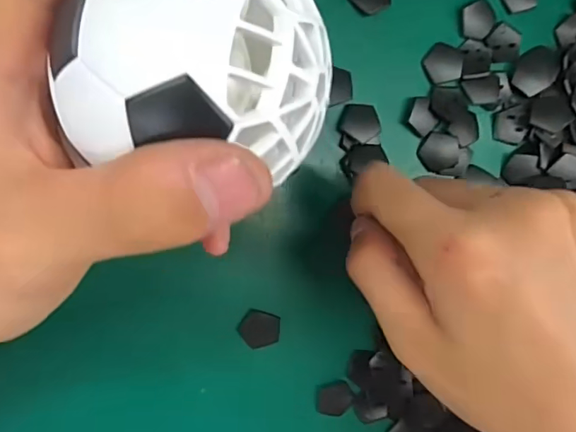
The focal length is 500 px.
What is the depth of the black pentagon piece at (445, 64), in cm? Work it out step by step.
Edges: (421, 62), (464, 62)
Real span ≈ 2.0 cm
Span in pixels = 464 - 421 = 43 px
Depth = focal length × real span / span in pixels = 500 × 2.0 / 43 = 23.3 cm
